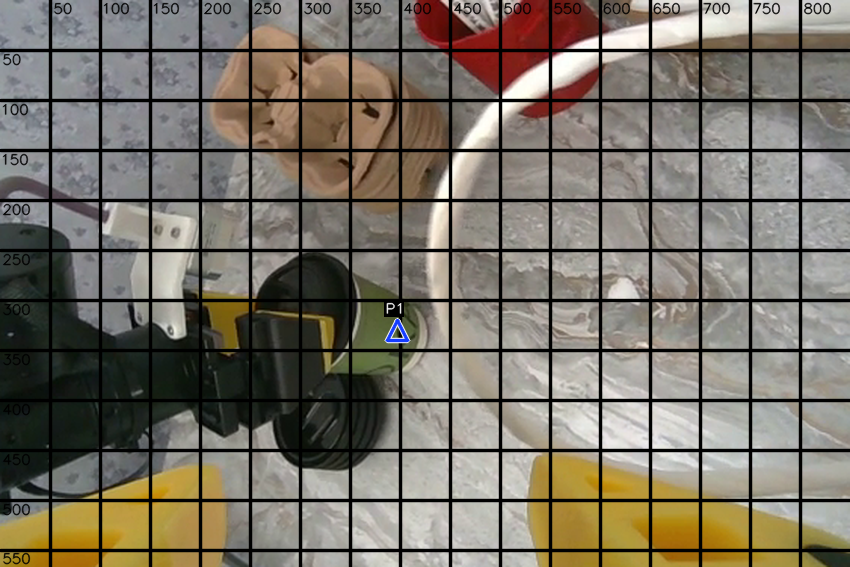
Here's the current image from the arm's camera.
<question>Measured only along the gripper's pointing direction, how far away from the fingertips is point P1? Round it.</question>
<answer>12 in</answer>
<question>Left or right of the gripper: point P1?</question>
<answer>right</answer>
